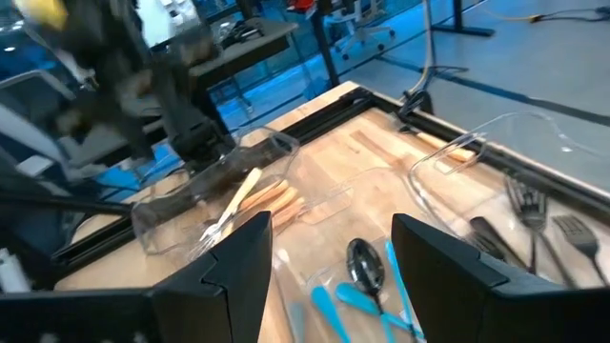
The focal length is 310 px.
What's the spacing between the jaw tips and the fork seen at (579, 234) (centimetres)?
=> 35.0 cm.
